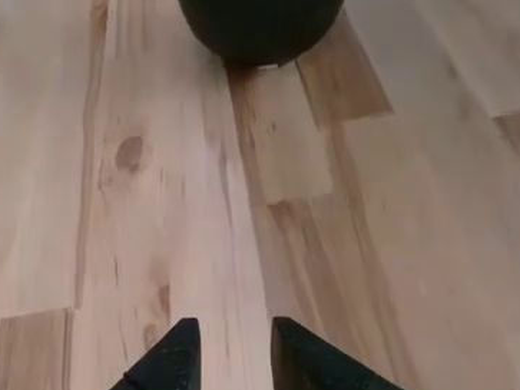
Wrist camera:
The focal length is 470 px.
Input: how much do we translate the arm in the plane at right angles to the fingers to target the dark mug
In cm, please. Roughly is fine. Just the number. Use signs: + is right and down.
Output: (3, -8)
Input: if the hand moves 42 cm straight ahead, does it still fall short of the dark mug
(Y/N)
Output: N
